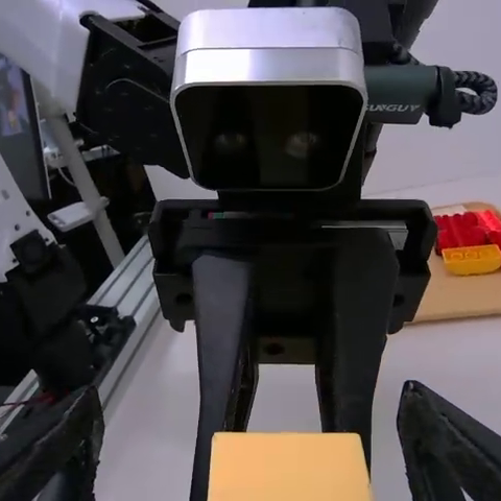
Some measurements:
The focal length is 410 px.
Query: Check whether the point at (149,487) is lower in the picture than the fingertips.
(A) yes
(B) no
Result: (A)
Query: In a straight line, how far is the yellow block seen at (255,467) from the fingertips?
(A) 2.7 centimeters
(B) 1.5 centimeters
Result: (B)
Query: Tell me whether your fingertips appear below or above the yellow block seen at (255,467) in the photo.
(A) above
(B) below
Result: (A)
